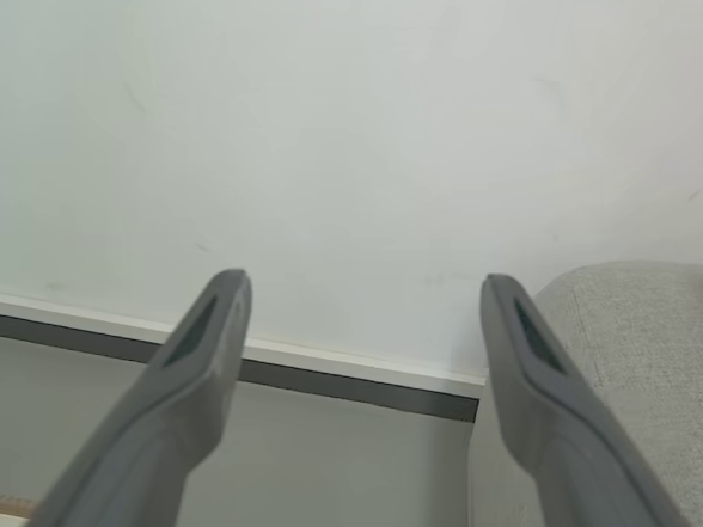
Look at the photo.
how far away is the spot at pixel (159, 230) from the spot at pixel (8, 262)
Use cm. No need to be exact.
Straight line: 23 cm.

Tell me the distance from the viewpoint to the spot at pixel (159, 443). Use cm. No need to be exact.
Looks like 8 cm.

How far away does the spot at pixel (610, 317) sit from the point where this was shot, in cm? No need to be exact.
I'd estimate 41 cm.

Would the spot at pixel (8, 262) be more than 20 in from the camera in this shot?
yep

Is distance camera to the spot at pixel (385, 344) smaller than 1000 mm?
yep

